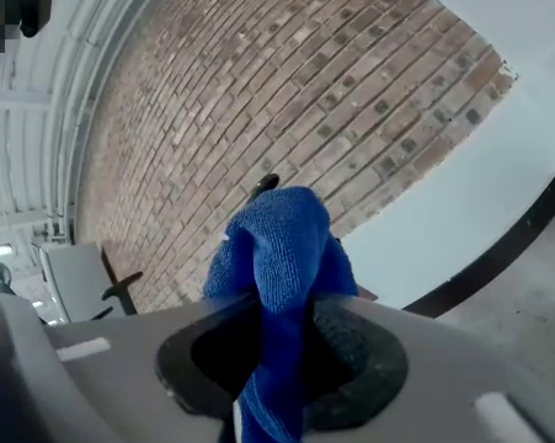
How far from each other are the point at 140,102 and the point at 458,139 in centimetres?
139.4

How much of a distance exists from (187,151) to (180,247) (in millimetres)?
438

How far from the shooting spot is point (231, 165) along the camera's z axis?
60.8cm

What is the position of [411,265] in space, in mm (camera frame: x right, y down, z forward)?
(331, 117, 398)

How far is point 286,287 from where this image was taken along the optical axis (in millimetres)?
92

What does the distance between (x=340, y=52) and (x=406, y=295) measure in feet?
2.274

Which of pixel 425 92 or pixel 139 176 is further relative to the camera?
pixel 139 176

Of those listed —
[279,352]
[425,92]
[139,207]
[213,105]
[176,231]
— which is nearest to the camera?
[279,352]

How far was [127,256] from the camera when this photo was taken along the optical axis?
1.161 m

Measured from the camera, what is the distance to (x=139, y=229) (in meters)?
0.984

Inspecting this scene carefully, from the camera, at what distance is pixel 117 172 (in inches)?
39.97

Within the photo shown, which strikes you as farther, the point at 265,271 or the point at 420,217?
the point at 420,217

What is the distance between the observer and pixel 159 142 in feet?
2.486

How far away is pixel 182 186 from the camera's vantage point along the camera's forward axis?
73.7 cm

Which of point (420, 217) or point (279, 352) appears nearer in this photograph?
point (279, 352)

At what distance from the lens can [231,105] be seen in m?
0.558

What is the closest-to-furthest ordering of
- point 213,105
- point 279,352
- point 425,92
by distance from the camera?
point 279,352, point 425,92, point 213,105

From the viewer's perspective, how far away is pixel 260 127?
533 mm

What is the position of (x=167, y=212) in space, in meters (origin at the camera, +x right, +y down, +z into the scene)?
(-0.519, -0.034, 0.816)

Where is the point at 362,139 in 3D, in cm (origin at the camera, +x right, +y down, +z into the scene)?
(22.0, -21.0, 42.2)

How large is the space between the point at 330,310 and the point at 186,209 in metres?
0.794

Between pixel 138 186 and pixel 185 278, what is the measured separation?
0.573 metres

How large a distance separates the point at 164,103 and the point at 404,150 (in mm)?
994
